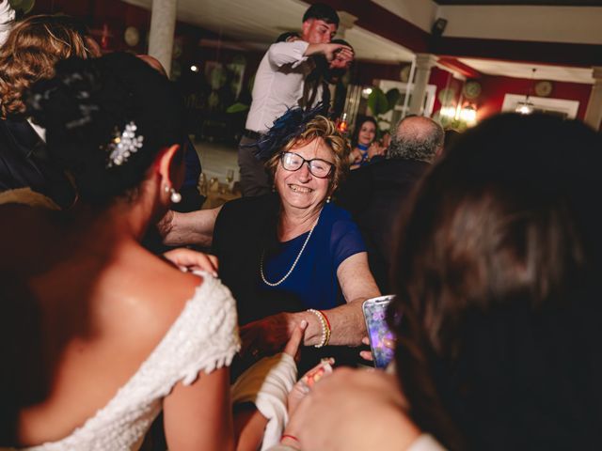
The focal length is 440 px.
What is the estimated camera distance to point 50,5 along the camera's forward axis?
5.28 meters

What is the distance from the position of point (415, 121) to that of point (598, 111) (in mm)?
7154

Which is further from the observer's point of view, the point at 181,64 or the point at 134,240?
the point at 181,64

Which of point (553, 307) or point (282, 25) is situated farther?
point (282, 25)

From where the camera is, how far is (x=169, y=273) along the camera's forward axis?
2.71ft

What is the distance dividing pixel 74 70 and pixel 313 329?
992mm

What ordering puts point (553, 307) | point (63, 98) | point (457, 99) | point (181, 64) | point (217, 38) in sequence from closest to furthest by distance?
point (553, 307) < point (63, 98) < point (181, 64) < point (217, 38) < point (457, 99)

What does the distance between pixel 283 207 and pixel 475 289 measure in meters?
1.51

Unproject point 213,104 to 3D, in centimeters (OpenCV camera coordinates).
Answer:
(-165, -227, 823)

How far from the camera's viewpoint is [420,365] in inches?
23.1

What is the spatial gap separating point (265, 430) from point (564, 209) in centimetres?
79

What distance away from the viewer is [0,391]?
814 mm

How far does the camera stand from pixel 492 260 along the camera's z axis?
51 cm

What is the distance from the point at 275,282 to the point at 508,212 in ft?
4.48

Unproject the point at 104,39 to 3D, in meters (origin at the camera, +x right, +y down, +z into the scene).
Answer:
(-2.74, -2.60, 6.12)

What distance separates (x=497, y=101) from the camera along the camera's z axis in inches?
499

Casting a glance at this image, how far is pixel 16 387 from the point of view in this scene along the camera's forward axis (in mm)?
813

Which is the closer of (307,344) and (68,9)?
(307,344)

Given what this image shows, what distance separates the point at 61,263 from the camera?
80 cm

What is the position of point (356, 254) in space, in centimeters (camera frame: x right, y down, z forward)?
(22, 11, 175)

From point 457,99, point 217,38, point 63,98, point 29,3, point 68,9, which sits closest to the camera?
point 63,98

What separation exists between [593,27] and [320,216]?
8.05 metres

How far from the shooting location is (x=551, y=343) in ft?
1.63
